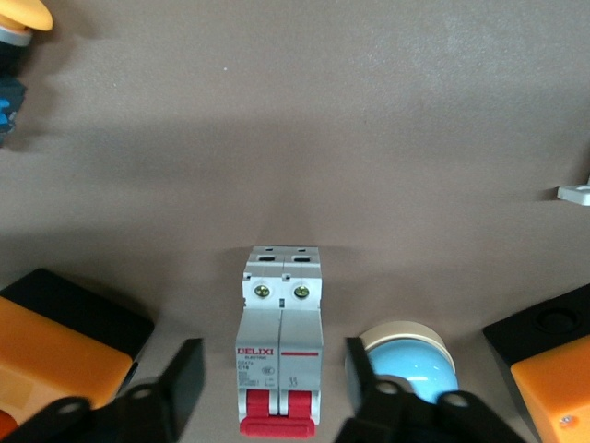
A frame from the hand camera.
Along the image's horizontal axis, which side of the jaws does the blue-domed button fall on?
Right.
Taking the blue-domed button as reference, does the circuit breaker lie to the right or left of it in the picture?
Left.
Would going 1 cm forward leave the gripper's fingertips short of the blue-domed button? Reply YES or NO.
YES.
